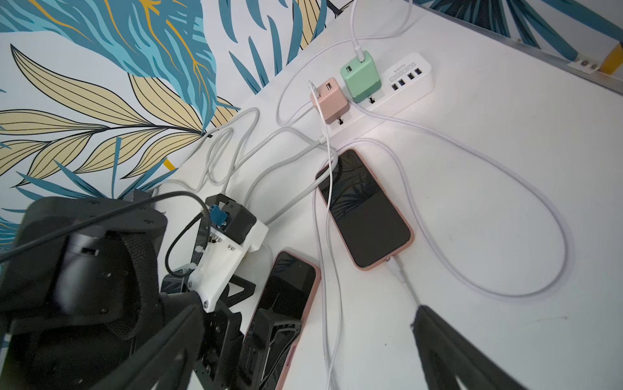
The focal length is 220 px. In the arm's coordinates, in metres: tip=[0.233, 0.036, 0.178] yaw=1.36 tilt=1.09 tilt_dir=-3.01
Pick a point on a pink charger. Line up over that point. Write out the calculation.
Pink charger: at (329, 102)
Where the gripper would land: (396, 324)
Gap right in the picture ≈ -0.026 m
Gap up in the picture ≈ 0.244 m
Picture right, in the arm's axes = (cos(yaw), sin(yaw)) = (cos(1.36), sin(1.36)) = (0.209, 0.978)
Picture up, in the arm's axes = (-sin(yaw), cos(yaw)) = (-0.978, 0.209)
Move = gap right × picture right + gap up × picture up = -0.026 × (0.209, 0.978) + 0.244 × (-0.978, 0.209) = (-0.244, 0.026) m
Target = tip + move = (0.233, 0.036) + (-0.244, 0.026) = (-0.011, 0.062) m
Distance to move = √((-0.244)² + 0.026²) = 0.245 m
Lined up before the move (within 0.02 m)? 0.245 ≥ 0.02, so no
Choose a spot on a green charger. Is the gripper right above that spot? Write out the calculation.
Green charger: at (361, 79)
Where the gripper would land: (396, 324)
Gap right in the picture ≈ 0.019 m (measured in the arm's xy plane; from this camera angle, the point appears left of the landing spot)
Gap up in the picture ≈ 0.259 m
Picture right, in the arm's axes = (cos(yaw), sin(yaw)) = (cos(1.36), sin(1.36)) = (0.209, 0.978)
Picture up, in the arm's axes = (-sin(yaw), cos(yaw)) = (-0.978, 0.209)
Move = gap right × picture right + gap up × picture up = 0.019 × (0.209, 0.978) + 0.259 × (-0.978, 0.209) = (-0.249, 0.073) m
Target = tip + move = (0.233, 0.036) + (-0.249, 0.073) = (-0.016, 0.109) m
Distance to move = √((-0.249)² + 0.073²) = 0.259 m
Lined up (within 0.02 m)? 0.259 ≥ 0.02, so no
